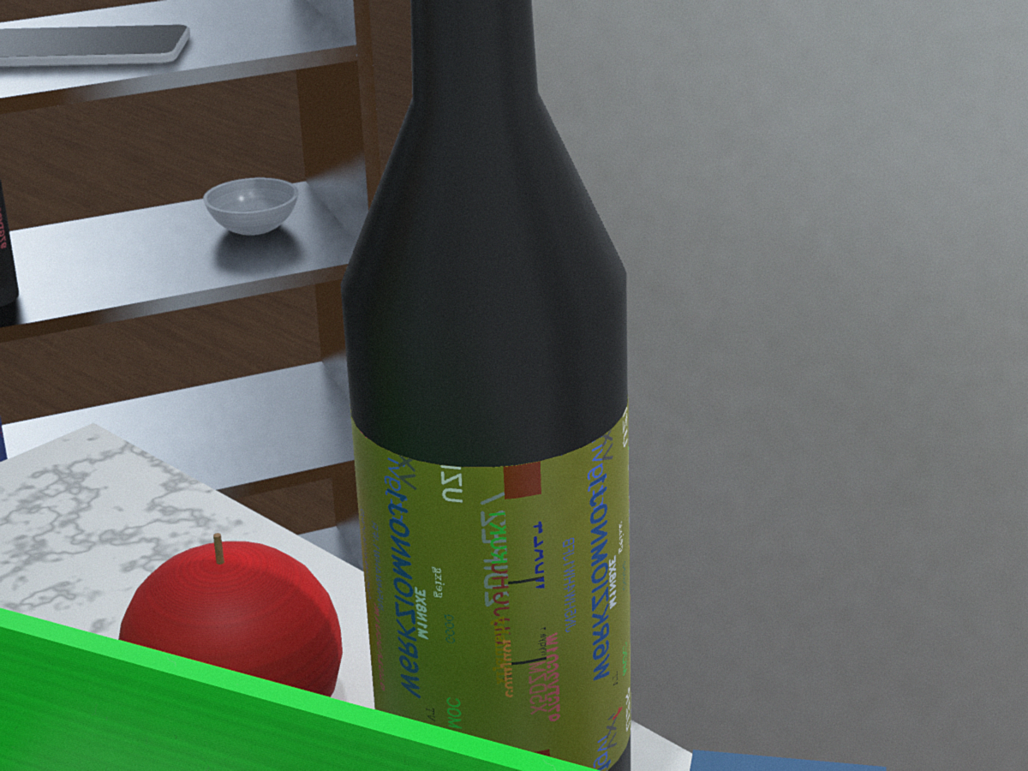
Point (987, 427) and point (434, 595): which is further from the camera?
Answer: The farther one is point (987, 427).
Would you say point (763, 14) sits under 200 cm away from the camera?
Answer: yes
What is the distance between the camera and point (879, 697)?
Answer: It's about 90.7 cm away.
